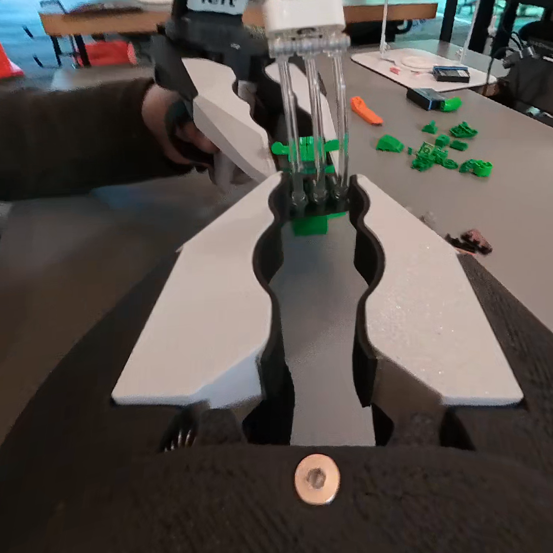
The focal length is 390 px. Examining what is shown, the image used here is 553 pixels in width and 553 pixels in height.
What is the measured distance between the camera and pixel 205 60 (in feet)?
0.67

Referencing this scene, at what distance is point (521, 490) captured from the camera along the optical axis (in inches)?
2.02

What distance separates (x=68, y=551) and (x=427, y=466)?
0.144ft

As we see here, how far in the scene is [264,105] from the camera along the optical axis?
0.22 m

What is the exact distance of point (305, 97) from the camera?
0.19 meters

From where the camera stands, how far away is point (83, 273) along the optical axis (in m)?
0.28

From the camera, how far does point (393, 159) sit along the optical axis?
1.242ft

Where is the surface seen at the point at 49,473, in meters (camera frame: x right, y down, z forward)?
(-0.031, 0.026, 0.064)

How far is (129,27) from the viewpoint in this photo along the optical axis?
0.60 m

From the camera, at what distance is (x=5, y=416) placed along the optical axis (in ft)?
0.70

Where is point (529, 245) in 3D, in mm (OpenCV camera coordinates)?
(196, -25, 278)

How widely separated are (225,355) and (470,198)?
1.051 ft

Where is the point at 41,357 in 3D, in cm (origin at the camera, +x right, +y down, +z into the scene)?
(-12.4, 3.9, 23.6)

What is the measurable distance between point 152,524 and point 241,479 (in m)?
0.01

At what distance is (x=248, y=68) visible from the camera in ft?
0.74

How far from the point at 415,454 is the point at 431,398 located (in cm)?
1.3
